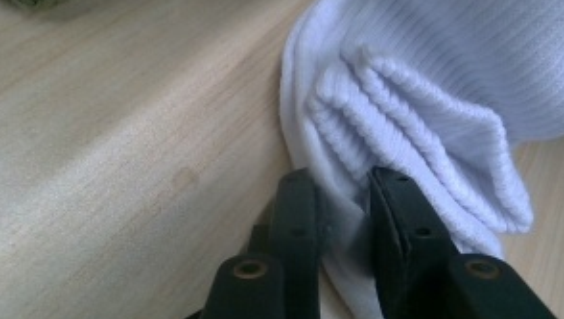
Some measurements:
Input: Please report the distance between the lens and the sock seen at (474, 72). Report lengths in cm.
Output: 10
Input: How far away does the spot at pixel (64, 102) sit from the point where this was shot? Report lengths in cm.
Output: 9
Input: Depth to the spot at pixel (194, 18), please. Report lengths in cm.
Output: 12
Input: I want to know how far the fabric seen at (348, 235) is from the camera. Report lengths in cm.
Output: 9
Input: How far from the camera would you say the spot at pixel (221, 75) is? Report lengths in cm.
Output: 11
Input: How much distance lies between the spot at pixel (415, 60) and the sock seen at (474, 72), point to point? Report lengths in cm.
Output: 2
Input: Distance between the spot at pixel (447, 102) and the fabric seen at (348, 235) please
Report lengths in cm.
Output: 4
